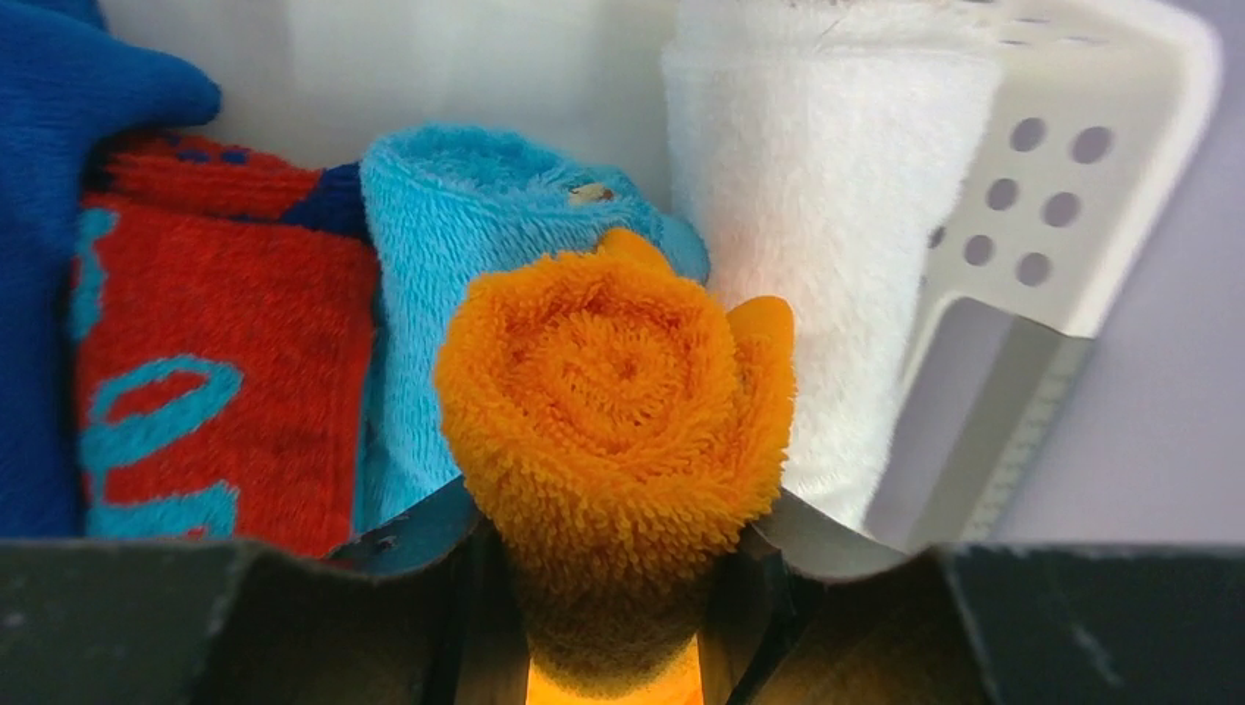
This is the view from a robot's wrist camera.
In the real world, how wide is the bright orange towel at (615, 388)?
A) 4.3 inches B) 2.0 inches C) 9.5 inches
B
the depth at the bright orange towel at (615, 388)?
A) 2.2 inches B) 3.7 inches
B
